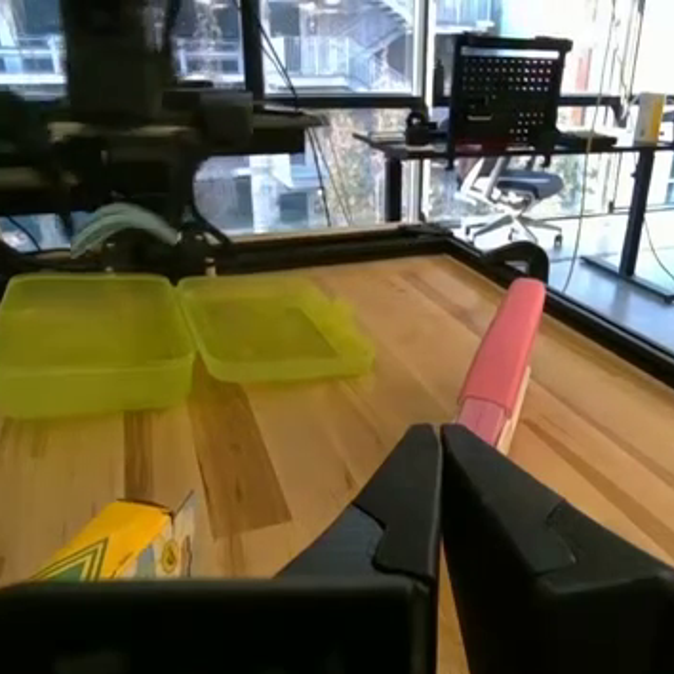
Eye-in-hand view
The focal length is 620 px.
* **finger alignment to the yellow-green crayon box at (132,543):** Left: 10.3 cm and down: 9.0 cm.
